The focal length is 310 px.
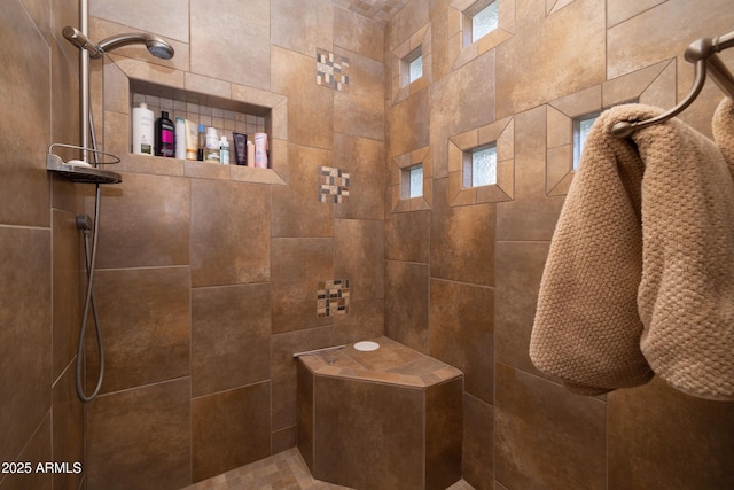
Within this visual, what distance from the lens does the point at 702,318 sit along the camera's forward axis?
0.40m

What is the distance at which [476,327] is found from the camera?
55.5 inches

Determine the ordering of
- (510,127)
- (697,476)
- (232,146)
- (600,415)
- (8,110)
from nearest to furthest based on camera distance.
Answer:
1. (8,110)
2. (697,476)
3. (600,415)
4. (510,127)
5. (232,146)

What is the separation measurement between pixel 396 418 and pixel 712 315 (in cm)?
122

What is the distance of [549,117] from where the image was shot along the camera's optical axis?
114cm

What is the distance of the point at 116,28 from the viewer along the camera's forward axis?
1.29 metres

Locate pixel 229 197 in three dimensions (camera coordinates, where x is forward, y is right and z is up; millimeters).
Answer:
(1520, -673, 231)

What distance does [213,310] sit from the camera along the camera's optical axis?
58.9 inches

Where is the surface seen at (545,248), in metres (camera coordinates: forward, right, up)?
(1.15, 0.66, -0.01)

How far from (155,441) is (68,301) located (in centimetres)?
75

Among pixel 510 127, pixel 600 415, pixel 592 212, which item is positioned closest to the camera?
pixel 592 212

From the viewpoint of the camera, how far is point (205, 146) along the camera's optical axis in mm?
1514

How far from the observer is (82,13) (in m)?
1.13

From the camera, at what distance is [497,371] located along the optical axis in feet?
4.34

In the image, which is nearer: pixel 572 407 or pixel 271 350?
pixel 572 407

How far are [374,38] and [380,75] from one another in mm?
220

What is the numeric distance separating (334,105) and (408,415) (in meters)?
1.68

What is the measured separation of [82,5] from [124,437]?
171cm

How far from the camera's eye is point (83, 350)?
1210mm

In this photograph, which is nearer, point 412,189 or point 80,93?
point 80,93

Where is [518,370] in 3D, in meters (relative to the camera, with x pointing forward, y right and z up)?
(1.24, 0.61, -0.50)

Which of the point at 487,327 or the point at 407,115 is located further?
the point at 407,115

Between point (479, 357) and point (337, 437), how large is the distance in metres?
0.77
